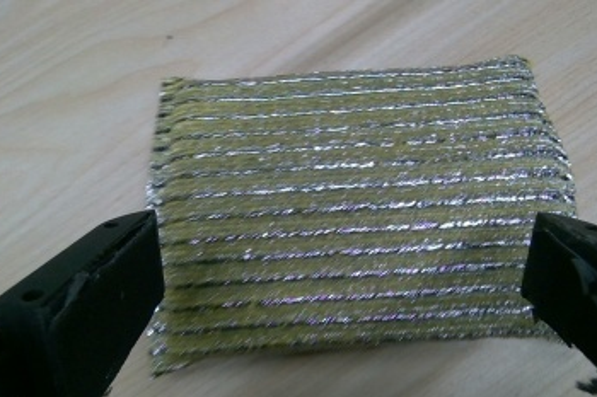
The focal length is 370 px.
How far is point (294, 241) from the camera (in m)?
0.12
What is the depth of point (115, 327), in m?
0.07
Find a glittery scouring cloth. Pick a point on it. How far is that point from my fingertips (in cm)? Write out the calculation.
Where the fingertips would meet: pixel (340, 229), depth ~ 11.4 cm
Glittery scouring cloth: pixel (352, 186), depth ~ 12.5 cm
Forward = object depth - fingertip depth = 12.5 - 11.4 = 1.1 cm
Right of the fingertips ~ 0.5 cm
Down from the fingertips ~ -1.4 cm
Straight-line distance = sqrt(forward**2 + right**2 + down**2) = sqrt(1.1**2 + 0.5**2 + (-1.4)**2) = 1.8 cm
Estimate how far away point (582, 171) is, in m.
0.13
